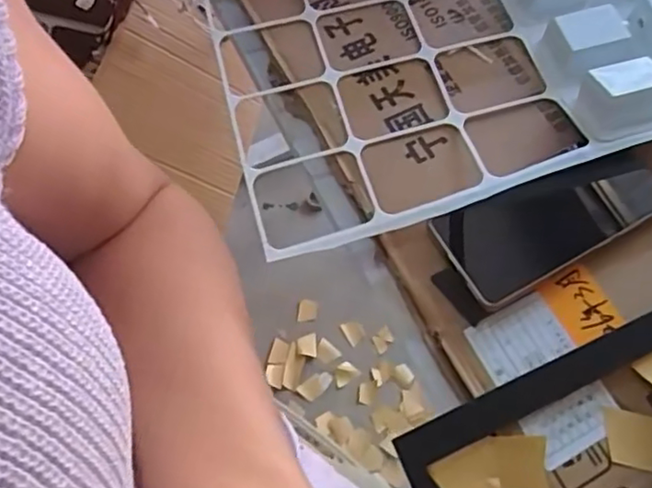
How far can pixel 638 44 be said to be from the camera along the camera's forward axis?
0.462 meters

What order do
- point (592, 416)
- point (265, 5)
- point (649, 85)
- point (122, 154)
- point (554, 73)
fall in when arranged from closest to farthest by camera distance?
point (122, 154), point (592, 416), point (649, 85), point (554, 73), point (265, 5)

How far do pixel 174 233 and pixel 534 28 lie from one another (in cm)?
34.7

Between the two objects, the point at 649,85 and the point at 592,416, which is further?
the point at 649,85

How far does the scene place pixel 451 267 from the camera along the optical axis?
423 millimetres

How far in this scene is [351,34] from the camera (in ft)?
1.687

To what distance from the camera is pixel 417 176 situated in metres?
0.457

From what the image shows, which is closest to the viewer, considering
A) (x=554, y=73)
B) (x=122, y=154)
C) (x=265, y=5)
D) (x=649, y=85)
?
(x=122, y=154)

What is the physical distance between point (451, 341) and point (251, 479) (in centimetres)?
20.9

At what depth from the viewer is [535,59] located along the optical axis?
49.3cm

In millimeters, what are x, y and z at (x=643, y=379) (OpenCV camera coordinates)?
(197, 84, 382)

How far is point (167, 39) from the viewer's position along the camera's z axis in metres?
0.750

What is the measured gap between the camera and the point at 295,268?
1078 millimetres

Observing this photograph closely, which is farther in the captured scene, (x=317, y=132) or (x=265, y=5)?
(x=265, y=5)

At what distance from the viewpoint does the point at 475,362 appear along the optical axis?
40.5cm

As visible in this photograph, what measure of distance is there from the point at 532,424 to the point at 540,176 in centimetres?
16.6

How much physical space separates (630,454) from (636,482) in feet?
0.051

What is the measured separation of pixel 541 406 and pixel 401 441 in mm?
90

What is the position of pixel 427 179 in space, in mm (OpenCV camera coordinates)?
(75, -48, 455)

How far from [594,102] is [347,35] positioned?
0.208m

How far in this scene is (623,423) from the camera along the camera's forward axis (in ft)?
1.248

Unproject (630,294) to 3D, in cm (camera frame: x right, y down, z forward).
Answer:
(21.1, 3.5, 42.2)
